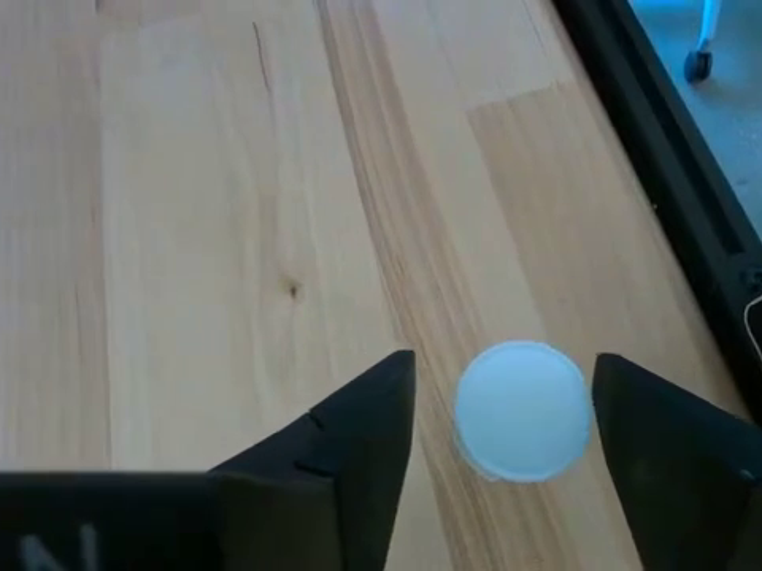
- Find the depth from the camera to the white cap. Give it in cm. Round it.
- 10 cm
